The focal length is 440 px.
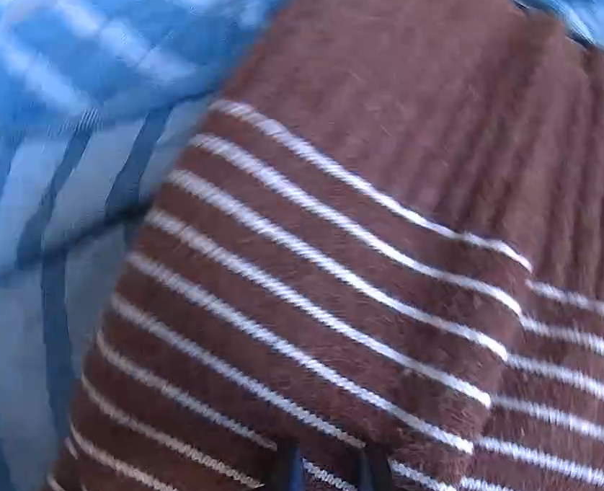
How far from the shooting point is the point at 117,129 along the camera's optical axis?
155 mm

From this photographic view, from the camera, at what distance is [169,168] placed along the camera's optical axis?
0.481 feet

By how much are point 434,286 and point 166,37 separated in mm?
142

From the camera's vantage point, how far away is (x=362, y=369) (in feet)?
0.351

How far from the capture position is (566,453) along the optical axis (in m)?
0.094

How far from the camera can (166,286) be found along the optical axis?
0.382ft

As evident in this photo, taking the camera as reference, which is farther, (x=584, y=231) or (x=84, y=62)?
(x=84, y=62)

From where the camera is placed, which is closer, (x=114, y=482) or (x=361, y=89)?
(x=114, y=482)

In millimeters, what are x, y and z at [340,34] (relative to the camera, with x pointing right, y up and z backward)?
(12, 73, -140)

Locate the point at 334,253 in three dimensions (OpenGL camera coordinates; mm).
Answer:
(9, -2, -118)

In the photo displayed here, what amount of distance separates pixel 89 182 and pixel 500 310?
0.465 feet

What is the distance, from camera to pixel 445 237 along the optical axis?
12.0 centimetres

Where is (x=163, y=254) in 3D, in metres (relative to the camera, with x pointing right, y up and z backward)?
(-0.038, -0.001, -0.120)

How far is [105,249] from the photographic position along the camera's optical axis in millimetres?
142

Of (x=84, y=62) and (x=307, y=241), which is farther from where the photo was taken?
(x=84, y=62)

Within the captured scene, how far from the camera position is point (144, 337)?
0.113 meters

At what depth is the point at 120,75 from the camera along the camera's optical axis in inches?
6.43

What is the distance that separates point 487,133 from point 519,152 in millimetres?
12

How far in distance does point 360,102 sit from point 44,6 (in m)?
0.192

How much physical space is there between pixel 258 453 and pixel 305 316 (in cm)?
3.7

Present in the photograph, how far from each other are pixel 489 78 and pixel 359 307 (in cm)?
9.7
